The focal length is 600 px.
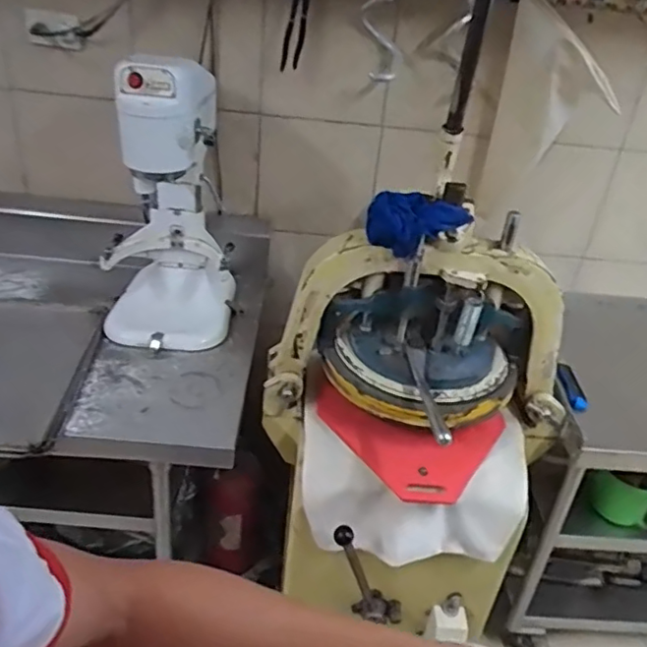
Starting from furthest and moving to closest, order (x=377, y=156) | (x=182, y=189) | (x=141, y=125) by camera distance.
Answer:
(x=377, y=156) > (x=182, y=189) > (x=141, y=125)

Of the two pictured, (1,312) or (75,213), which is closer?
(1,312)

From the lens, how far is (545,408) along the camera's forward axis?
1.273 metres

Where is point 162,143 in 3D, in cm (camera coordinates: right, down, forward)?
(-31.7, -35.6, 118.9)

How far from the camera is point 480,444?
1213 millimetres

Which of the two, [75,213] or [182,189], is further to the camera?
[75,213]

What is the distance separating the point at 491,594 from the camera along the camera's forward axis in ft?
4.484

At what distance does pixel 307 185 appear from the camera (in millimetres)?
1601

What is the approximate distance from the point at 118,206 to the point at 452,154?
0.956m

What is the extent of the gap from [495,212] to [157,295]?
868mm

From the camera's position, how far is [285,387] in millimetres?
1235

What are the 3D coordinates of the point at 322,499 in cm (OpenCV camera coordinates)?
(-0.3, 34.6, 119.0)

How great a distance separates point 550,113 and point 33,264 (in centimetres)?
138.6

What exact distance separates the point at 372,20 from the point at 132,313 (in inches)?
33.78

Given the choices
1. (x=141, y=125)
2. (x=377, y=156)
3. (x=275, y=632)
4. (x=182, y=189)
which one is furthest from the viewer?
(x=377, y=156)

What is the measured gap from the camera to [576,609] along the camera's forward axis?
1.633 metres

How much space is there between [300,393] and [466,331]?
0.360 meters

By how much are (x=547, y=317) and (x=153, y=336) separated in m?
0.840

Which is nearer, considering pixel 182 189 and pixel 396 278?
pixel 396 278

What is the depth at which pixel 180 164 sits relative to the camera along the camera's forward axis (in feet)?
4.066

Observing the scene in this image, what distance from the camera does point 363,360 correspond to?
3.938 feet

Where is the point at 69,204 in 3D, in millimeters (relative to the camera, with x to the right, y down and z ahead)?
(-697, -328, 1655)

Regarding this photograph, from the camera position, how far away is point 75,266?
1.655m
